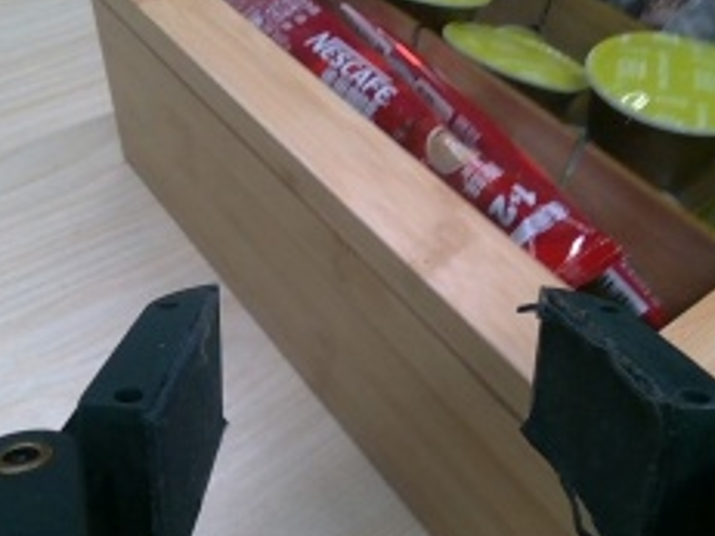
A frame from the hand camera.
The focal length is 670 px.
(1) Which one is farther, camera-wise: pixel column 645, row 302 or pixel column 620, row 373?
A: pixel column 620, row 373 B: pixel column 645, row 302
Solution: B
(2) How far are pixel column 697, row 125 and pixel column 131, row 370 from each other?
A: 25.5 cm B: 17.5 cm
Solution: B
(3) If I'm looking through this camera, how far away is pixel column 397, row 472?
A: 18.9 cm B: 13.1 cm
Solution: A
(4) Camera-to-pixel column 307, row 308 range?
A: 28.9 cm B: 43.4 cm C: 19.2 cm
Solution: C
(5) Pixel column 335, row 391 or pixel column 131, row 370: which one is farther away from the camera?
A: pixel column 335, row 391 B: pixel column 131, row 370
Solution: A
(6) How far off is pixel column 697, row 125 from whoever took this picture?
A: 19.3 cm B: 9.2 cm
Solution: A
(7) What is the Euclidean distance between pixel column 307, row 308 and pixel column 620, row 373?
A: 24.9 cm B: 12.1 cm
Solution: B
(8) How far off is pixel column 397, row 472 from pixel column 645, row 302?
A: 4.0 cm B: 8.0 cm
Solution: B
